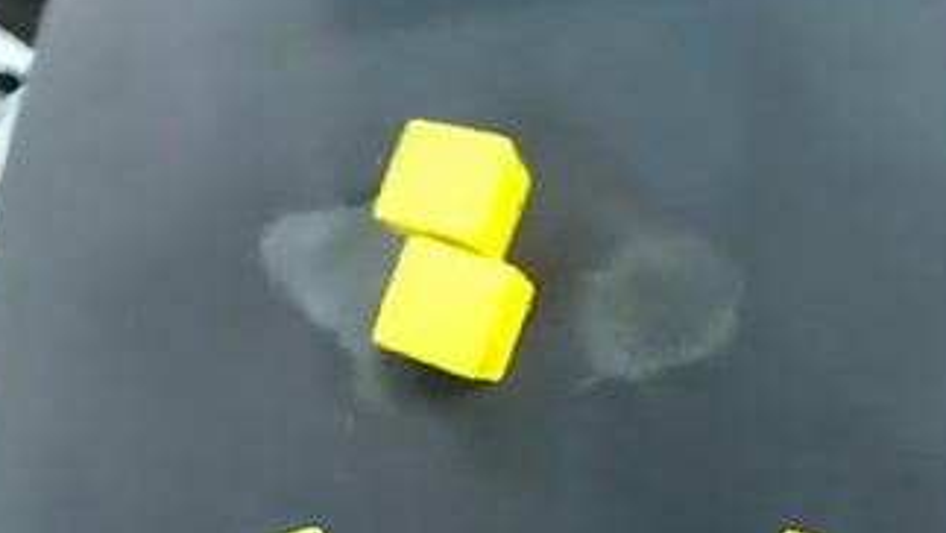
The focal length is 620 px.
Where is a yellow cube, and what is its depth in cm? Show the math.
Location: (452, 311)
Opposite edges: (434, 368), (471, 257)
Span in the image = sqrt((471 - 434)**2 + (368 - 257)**2) = 117 px
Real span ~ 3.0 cm
Distance = focal length * real span / span in the image = 620 * 3.0 / 117 = 15.9 cm
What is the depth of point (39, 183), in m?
0.233
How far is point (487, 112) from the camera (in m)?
0.196
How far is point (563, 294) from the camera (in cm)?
18.2
